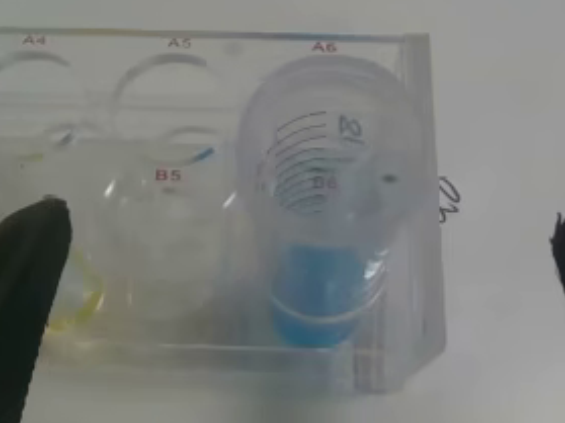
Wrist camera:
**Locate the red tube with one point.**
This image doesn't seem to have a red tube in it.

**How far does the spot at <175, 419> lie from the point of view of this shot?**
The depth of the spot at <175, 419> is 20.1 centimeters.

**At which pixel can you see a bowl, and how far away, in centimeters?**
The camera can't see the bowl from here.

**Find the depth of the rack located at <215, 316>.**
From the viewpoint of this photo, the rack located at <215, 316> is 20.6 centimeters away.

